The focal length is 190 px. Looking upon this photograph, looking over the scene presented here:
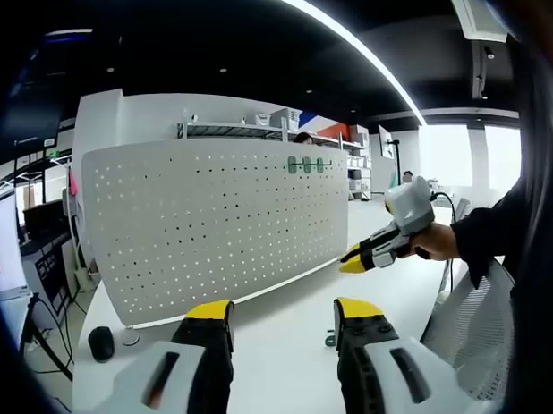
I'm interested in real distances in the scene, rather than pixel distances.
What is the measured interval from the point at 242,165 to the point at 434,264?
0.653 m

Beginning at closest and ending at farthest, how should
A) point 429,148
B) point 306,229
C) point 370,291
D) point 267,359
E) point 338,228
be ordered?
point 267,359 < point 370,291 < point 306,229 < point 338,228 < point 429,148

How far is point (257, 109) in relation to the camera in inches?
123.29

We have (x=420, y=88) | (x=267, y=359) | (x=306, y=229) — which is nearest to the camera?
(x=267, y=359)

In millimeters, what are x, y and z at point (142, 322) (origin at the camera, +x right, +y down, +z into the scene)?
(-290, 243, 272)

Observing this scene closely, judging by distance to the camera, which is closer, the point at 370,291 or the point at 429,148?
the point at 370,291

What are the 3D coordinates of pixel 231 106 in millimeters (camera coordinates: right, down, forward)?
(-773, -1699, 2832)

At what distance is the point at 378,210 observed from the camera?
1.392 m

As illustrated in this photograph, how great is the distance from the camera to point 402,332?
0.236 metres

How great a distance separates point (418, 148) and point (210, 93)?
5.317 metres

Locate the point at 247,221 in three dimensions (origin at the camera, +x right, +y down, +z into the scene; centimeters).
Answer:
(-6.3, 3.1, 40.5)

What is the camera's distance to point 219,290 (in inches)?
14.86

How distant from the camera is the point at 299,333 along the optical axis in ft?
0.973

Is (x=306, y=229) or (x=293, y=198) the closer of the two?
(x=293, y=198)

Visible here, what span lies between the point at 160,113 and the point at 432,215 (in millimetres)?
3093

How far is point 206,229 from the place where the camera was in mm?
354

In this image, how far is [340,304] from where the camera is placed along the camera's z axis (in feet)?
0.299

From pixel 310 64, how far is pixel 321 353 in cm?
316.5

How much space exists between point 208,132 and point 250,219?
2.492m

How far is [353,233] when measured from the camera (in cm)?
86.9

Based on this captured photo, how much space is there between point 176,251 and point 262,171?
24.9 cm

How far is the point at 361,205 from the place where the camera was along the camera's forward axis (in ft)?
5.629
